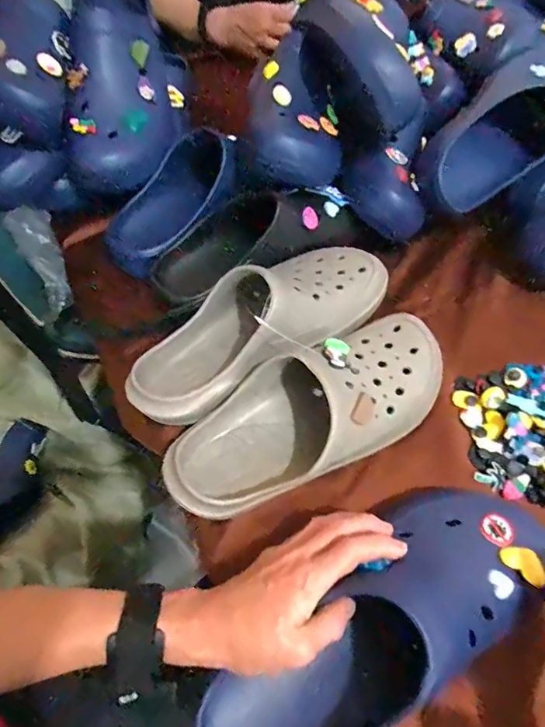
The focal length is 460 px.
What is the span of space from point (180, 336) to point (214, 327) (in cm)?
4.2

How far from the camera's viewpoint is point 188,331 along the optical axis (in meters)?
0.478

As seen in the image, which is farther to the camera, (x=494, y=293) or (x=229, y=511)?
(x=494, y=293)

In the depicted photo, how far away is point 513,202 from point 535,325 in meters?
0.150

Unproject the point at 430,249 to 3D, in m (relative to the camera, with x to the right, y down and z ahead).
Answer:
(0.195, -0.140, 0.571)

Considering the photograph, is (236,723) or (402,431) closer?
(236,723)

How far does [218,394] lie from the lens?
43.0 centimetres

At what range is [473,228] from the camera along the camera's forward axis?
22.20 inches

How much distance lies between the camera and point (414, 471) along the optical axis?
1.486 feet

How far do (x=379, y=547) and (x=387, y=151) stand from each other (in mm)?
432

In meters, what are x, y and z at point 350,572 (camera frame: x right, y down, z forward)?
(0.055, 0.148, 0.327)

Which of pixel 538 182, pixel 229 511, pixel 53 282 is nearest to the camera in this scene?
pixel 229 511

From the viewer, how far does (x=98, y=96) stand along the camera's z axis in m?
0.533

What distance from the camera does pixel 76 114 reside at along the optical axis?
1.734 ft

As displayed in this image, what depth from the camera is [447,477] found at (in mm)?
447

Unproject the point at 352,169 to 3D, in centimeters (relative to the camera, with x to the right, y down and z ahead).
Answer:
(9.7, -23.3, 55.7)

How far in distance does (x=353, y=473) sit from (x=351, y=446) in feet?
0.187

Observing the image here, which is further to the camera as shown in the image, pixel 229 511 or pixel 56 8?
pixel 56 8

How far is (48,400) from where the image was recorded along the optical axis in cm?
112.8

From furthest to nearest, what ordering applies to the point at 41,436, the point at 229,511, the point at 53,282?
1. the point at 41,436
2. the point at 53,282
3. the point at 229,511

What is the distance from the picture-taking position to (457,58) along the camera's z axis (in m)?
0.634

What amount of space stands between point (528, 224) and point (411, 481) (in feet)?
1.131

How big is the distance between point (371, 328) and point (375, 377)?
6.1 cm
